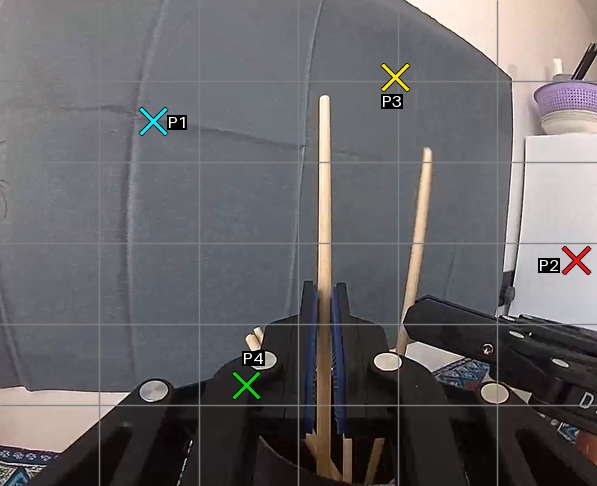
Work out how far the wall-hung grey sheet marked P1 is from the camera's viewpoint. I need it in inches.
12.8
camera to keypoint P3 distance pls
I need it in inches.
19.2
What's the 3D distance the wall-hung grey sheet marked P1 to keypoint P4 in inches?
12.9
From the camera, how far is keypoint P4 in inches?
2.9
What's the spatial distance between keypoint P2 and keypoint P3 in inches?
24.5
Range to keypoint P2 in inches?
25.3
